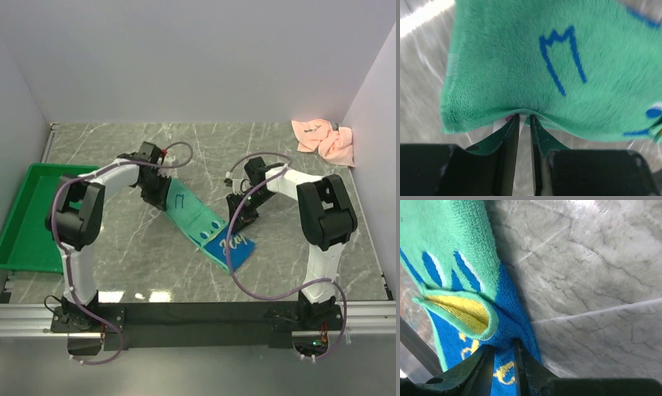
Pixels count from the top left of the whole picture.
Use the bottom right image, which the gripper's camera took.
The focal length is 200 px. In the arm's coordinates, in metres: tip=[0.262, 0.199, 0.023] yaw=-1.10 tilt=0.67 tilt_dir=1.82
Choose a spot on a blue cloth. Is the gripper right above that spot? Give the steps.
Blue cloth: pixel (517, 324)
Where the gripper would land: (504, 343)
Error right in the image ~ 0.009 m
Error up in the image ~ 0.020 m
Image right, in the arm's axes = (cos(yaw), sin(yaw)) = (cos(-1.10), sin(-1.10)) = (0.454, -0.891)
Image up, in the arm's axes = (-sin(yaw), cos(yaw)) = (0.891, 0.454)
Move = error right * image right + error up * image up = 0.009 * (0.454, -0.891) + 0.020 * (0.891, 0.454) = (0.022, 0.001) m
Goal = tip + move = (0.262, 0.199) + (0.022, 0.001) = (0.284, 0.200) m
Length of the move = sqrt(0.022**2 + 0.001**2) = 0.022 m
Lined up (within 0.02 m)? 0.022 >= 0.02, so no
